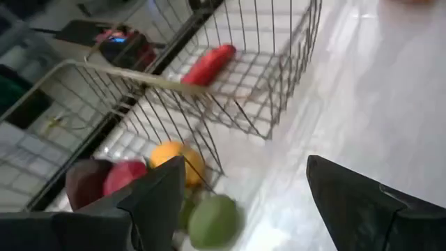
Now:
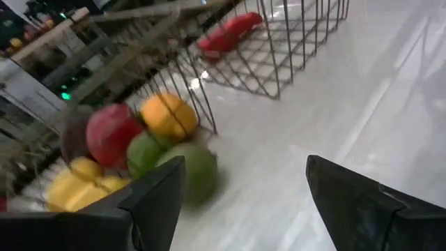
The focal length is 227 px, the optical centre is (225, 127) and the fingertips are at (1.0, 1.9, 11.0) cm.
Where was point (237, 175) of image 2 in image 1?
[252, 212]
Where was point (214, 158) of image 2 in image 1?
[234, 202]
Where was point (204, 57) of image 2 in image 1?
[188, 92]
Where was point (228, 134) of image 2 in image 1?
[233, 171]
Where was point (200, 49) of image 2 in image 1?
[183, 83]
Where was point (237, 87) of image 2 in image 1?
[228, 125]
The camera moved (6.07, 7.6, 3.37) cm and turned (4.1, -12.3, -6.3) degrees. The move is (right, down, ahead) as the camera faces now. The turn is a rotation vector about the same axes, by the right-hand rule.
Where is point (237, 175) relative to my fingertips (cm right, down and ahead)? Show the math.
Same point in image 1: (252, 212)
Lens distortion: small
With the camera's turn undone = (252, 212) rotated by (-4.1, 12.3, 6.3) degrees = (294, 241)
Disparity in y = 241 − 175 = 66 px
Pixels from centre = 241 − 127 = 114 px
Depth = (focal length × move down − pixels from centre × move ahead) ÷ disparity = (227 × 7.6 − 114 × 3.37) ÷ 66 = (1725.2 − 384.18) ÷ 66 = 1341.02 ÷ 66 = 20.3 cm
Right of the camera = (x − centre x) × depth ÷ focal length = (237 − 225) × 20.3 ÷ 227 = 1.1 cm
Down from the camera = (y − centre y) × depth ÷ focal length = (175 − 127) × 20.3 ÷ 227 = 4.3 cm
From the fingertips = (right, down, depth) − fingertips = (1.1, 4.3, 20.3) − (1.0, 1.9, 11.0) = (0.1, 2.4, 9.3) cm
Between the fingers? no
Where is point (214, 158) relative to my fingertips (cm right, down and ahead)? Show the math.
Same point in image 1: (234, 202)
Lens distortion: small
With the camera's turn undone = (234, 202) rotated by (-4.1, 12.3, 6.3) degrees = (275, 226)
Disparity in y = 226 − 158 = 68 px
Pixels from centre = 226 − 127 = 99 px
Depth = (focal length × move down − pixels from centre × move ahead) ÷ disparity = (227 × 7.6 − 99 × 3.37) ÷ 68 = (1725.2 − 333.63) ÷ 68 = 1391.57 ÷ 68 = 20.5 cm
Right of the camera = (x − centre x) × depth ÷ focal length = (214 − 225) × 20.5 ÷ 227 = -1.0 cm
Down from the camera = (y − centre y) × depth ÷ focal length = (158 − 127) × 20.5 ÷ 227 = 2.8 cm
From the fingertips = (right, down, depth) − fingertips = (-1.0, 2.8, 20.5) − (1.0, 1.9, 11.0) = (-2.0, 0.9, 9.5) cm
Between the fingers? no
